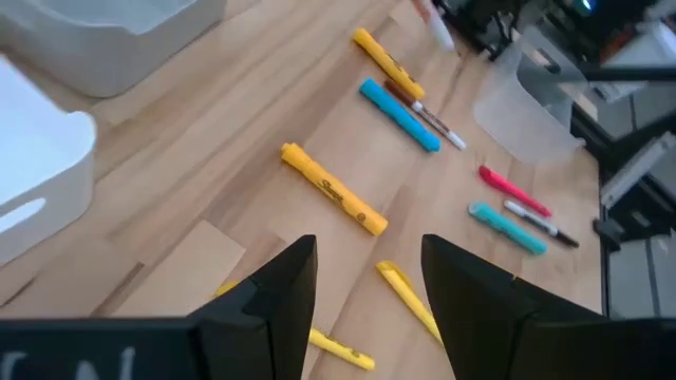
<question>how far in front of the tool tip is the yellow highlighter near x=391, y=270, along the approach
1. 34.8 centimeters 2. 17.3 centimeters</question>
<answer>2. 17.3 centimeters</answer>
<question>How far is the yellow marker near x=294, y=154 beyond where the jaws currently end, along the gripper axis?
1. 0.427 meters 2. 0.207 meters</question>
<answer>2. 0.207 meters</answer>
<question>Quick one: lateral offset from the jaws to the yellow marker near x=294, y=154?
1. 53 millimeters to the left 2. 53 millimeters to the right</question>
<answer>1. 53 millimeters to the left</answer>
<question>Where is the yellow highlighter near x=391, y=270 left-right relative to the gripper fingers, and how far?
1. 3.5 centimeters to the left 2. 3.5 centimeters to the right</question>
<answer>2. 3.5 centimeters to the right</answer>
